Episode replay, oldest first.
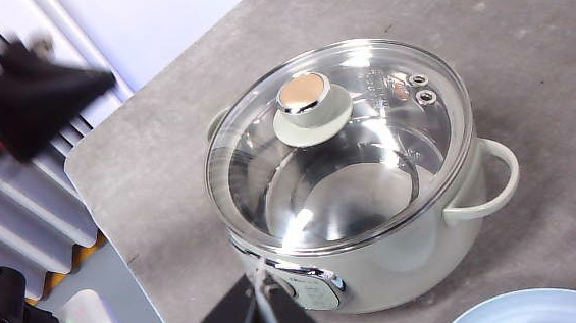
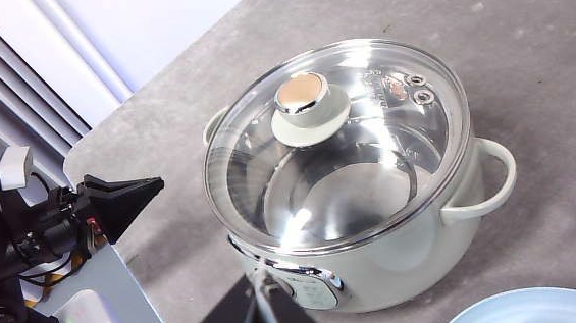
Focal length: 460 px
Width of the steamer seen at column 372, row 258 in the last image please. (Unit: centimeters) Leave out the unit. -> 22.7
